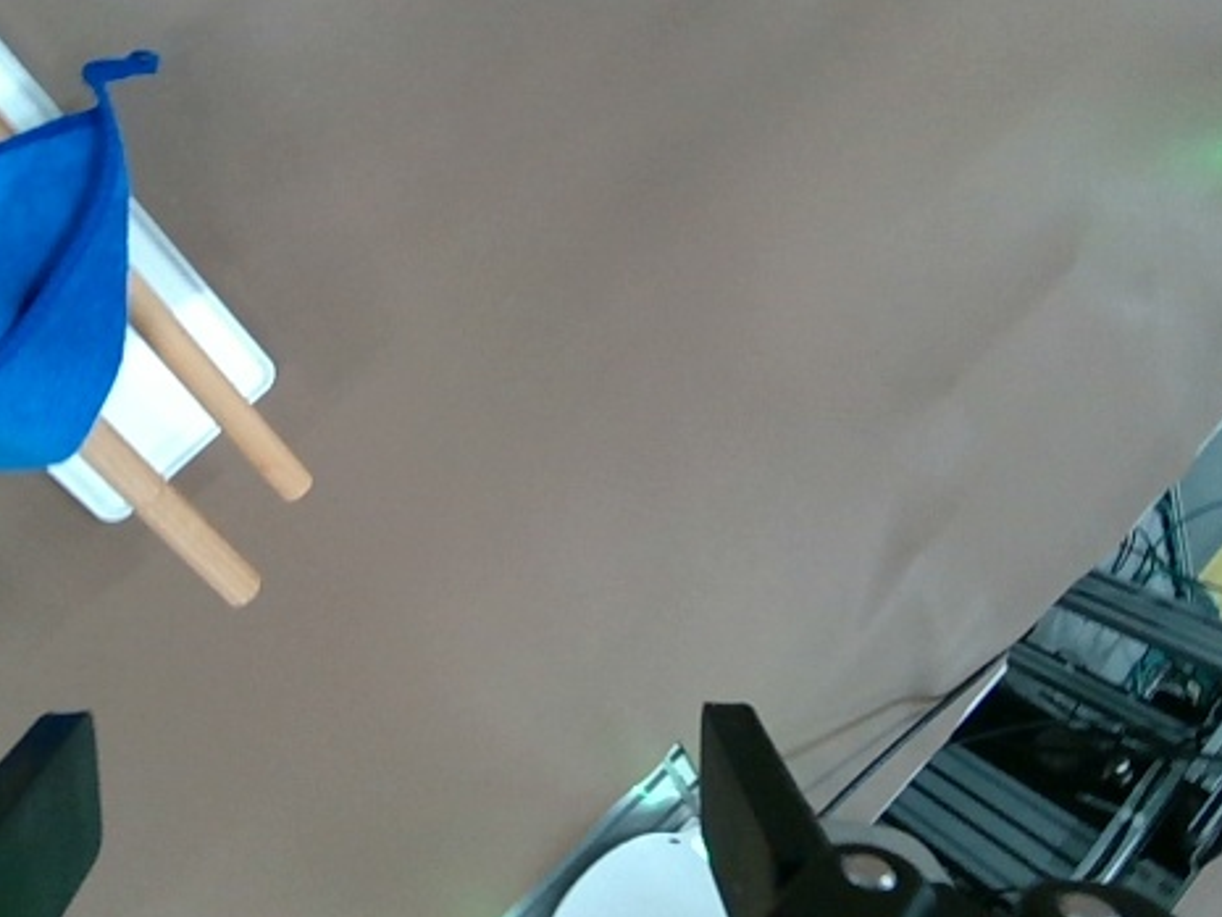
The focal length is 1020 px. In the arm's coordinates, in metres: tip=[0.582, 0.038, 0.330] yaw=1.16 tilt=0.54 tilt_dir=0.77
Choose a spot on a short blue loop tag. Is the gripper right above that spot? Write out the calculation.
Short blue loop tag: pixel (124, 69)
Where the gripper would land: (78, 303)
Gap right in the image ≈ 0.030 m
Gap up in the image ≈ 0.098 m
Image right, in the arm's axes = (cos(yaw), sin(yaw)) = (cos(1.16), sin(1.16)) = (0.399, 0.917)
Image up, in the arm's axes = (-sin(yaw), cos(yaw)) = (-0.917, 0.399)
Move = gap right * image right + gap up * image up = 0.030 * (0.399, 0.917) + 0.098 * (-0.917, 0.399) = (-0.078, 0.067) m
New position = tip + move = (0.582, 0.038) + (-0.078, 0.067) = (0.504, 0.105) m
Length of the move = sqrt((-0.078)^2 + 0.067^2) = 0.103 m
Lined up (within 0.02 m)? 0.103 >= 0.02, so no
